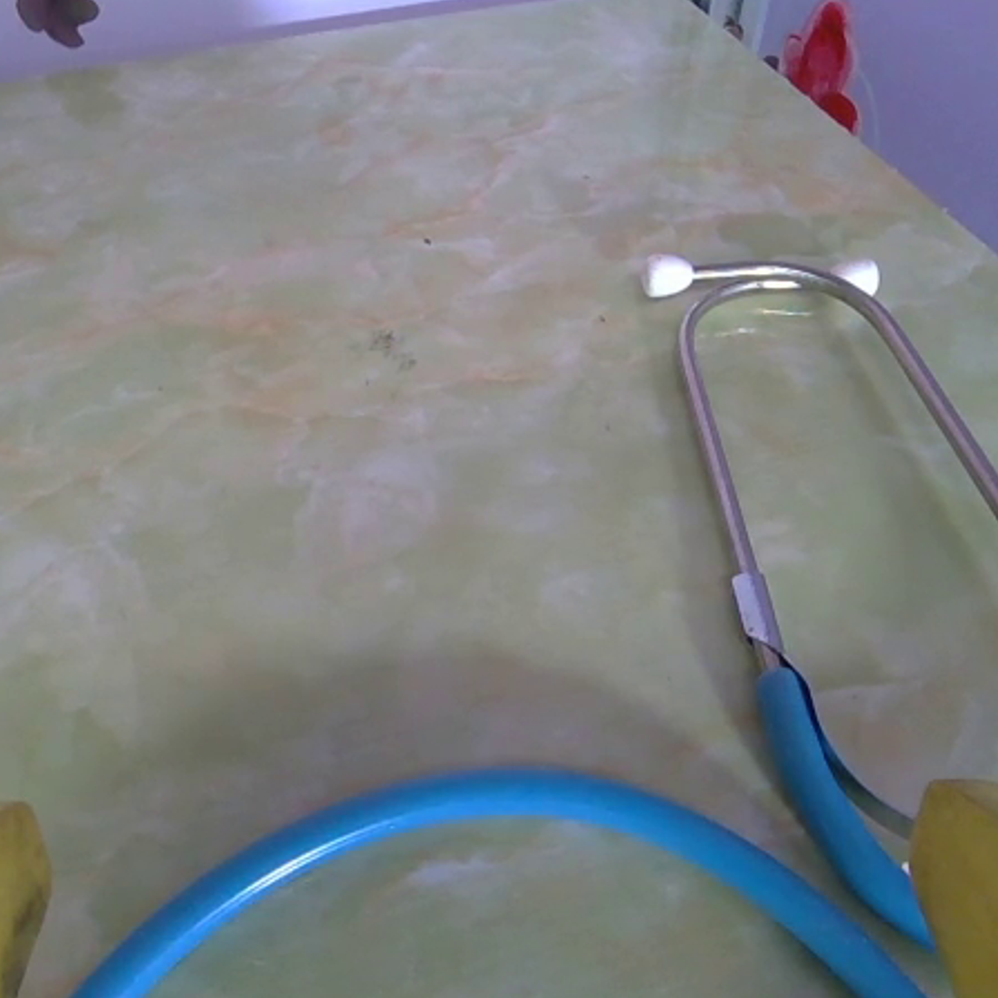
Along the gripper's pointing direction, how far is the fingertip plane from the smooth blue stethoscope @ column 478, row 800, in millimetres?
47
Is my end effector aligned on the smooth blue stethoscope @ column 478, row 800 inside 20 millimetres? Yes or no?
No.
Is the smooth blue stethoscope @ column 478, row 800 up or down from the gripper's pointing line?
down
